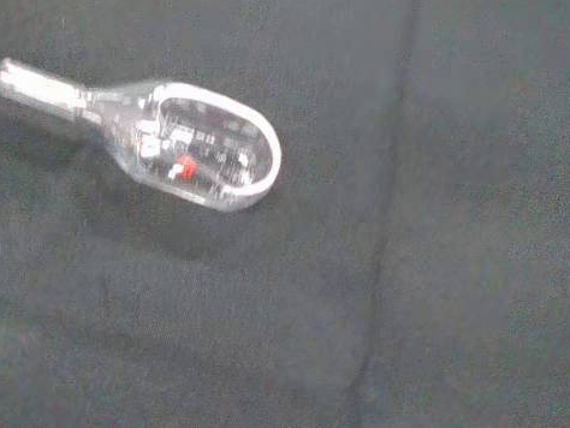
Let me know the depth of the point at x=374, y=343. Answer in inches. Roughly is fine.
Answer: 10
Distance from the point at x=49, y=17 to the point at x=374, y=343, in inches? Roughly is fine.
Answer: 7
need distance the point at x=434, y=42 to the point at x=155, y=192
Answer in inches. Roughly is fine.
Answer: 6
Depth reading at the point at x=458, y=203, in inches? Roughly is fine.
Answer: 11
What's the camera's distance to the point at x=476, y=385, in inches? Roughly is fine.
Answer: 10
